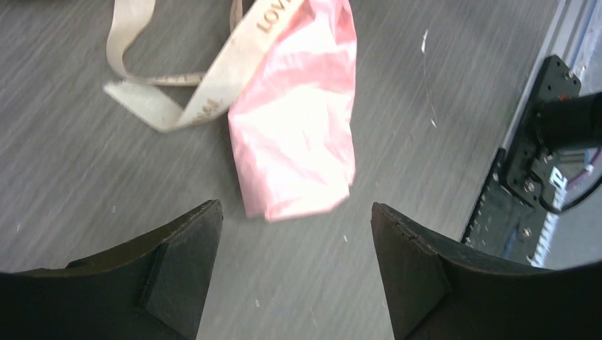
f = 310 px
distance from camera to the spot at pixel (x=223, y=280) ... 24.1 centimetres.
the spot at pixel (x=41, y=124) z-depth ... 20.3 centimetres.
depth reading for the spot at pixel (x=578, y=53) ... 43.5 centimetres.
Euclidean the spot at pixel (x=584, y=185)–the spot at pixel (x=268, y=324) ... 46.9 centimetres.
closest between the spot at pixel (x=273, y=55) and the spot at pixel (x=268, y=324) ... The spot at pixel (x=273, y=55).
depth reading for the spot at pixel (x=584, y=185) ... 42.4 centimetres.
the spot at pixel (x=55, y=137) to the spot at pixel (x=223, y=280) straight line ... 15.6 centimetres.
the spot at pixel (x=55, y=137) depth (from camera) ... 20.6 centimetres.
